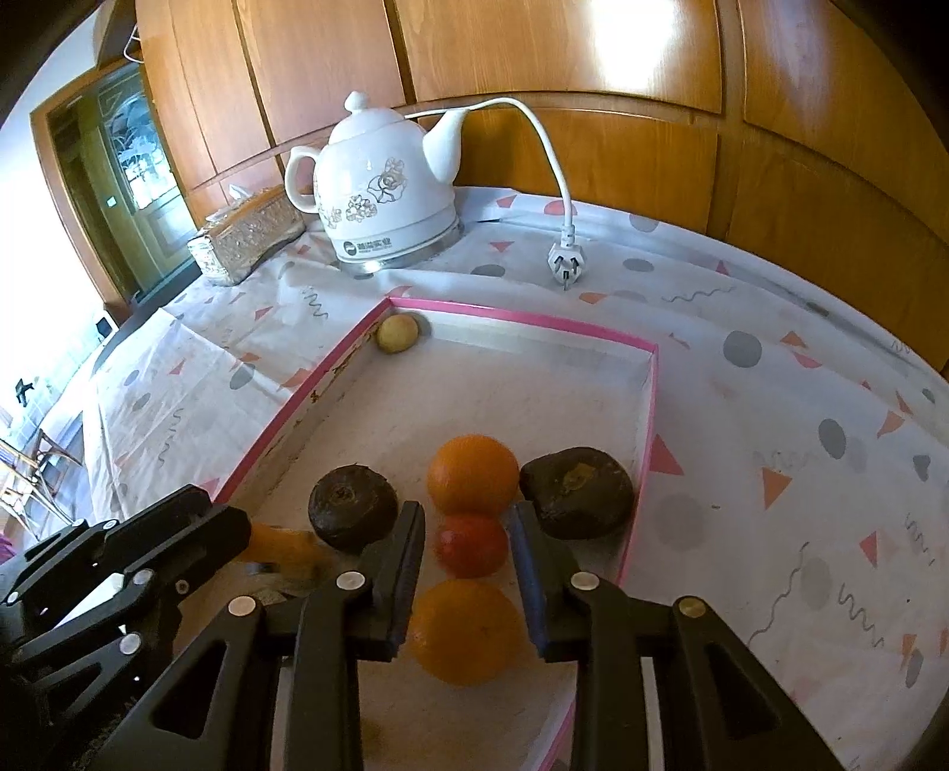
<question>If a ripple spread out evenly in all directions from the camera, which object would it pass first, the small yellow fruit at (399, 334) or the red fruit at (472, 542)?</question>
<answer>the red fruit</answer>
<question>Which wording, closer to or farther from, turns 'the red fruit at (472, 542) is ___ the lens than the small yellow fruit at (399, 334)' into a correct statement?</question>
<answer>closer to</answer>
